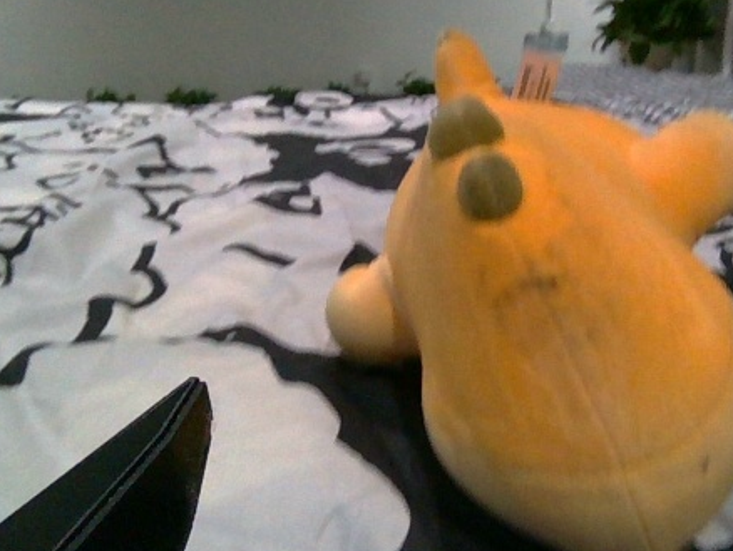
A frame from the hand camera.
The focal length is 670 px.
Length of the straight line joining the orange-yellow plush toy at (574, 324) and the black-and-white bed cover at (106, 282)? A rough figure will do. 33 cm
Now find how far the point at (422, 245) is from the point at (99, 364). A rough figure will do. 18 cm
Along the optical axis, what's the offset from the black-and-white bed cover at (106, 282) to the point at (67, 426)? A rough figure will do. -15 cm
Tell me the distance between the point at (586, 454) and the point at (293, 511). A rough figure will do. 9 cm
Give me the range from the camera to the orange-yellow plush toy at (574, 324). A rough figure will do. 15 cm
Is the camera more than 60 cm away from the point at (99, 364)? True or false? False
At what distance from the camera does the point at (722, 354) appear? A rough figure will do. 15 cm
